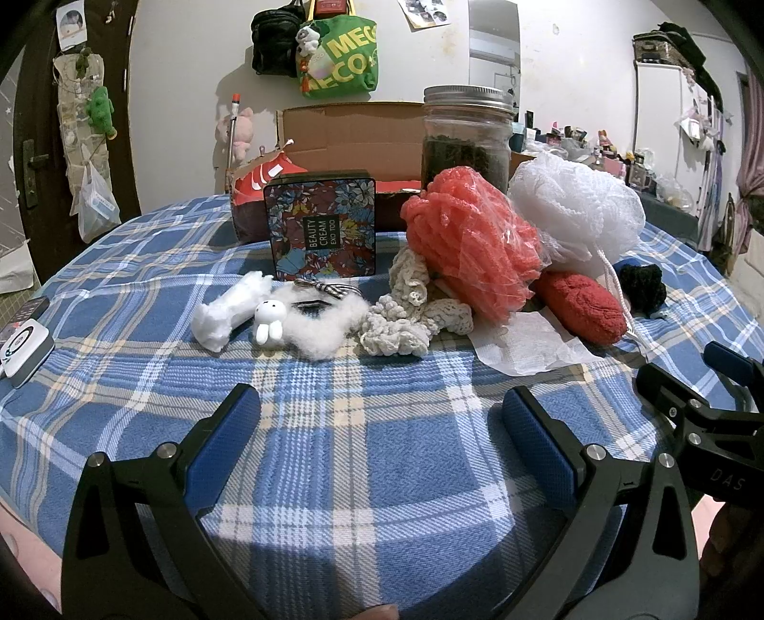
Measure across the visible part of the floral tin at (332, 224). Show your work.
True span: about 6.6 cm
Endpoints: (268, 227), (374, 223)
Span in the image = sqrt((374 - 268)^2 + (227 - 223)^2) = 106 px
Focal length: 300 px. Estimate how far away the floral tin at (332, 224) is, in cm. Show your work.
Depth = focal length * true span / span in the image = 300 * 6.6 / 106 = 18.7 cm
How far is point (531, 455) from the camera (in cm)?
7.8
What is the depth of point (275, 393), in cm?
11.3
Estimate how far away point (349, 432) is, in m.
0.099
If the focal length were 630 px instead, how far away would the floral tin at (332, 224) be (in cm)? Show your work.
Depth = focal length * true span / span in the image = 630 * 6.6 / 106 = 39.2 cm
